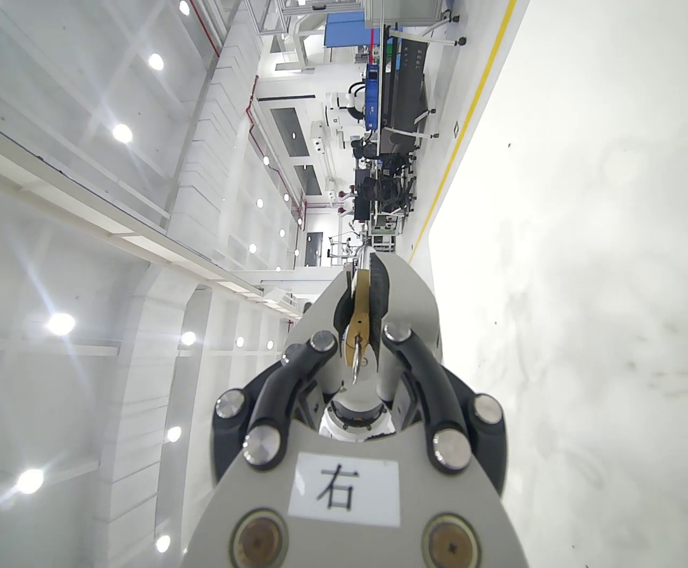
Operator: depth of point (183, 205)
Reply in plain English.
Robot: From the viewpoint of this photo, point (183, 205) is 4.18 meters away.
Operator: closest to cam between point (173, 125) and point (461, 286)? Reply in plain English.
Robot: Comparing point (173, 125) and point (461, 286), the smaller distance from the camera belongs to point (461, 286).
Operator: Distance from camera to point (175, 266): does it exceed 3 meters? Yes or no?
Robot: Yes
